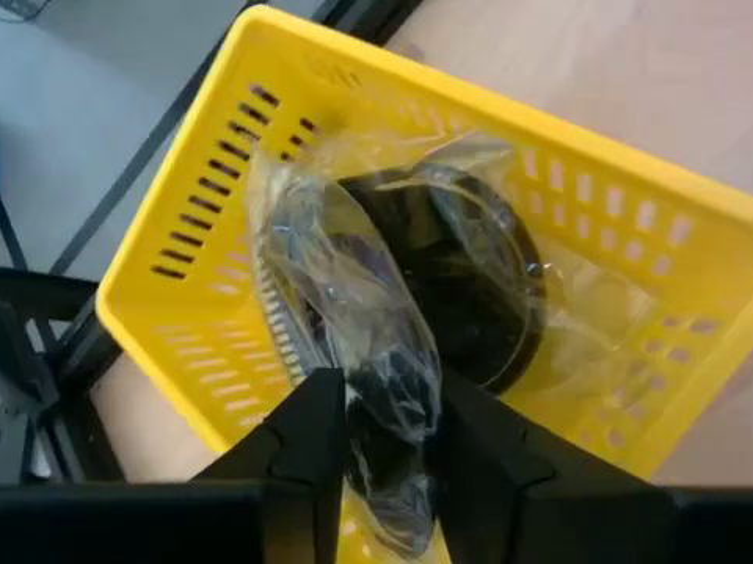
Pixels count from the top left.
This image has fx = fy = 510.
Would the left arm have the shorter reach to the yellow basket at (702,235), if arms stood at the photo's left and right edges? no
Measuring x from the photo's centre, increasing to the left, is the yellow basket at (702,235)'s horizontal error positive or negative? negative
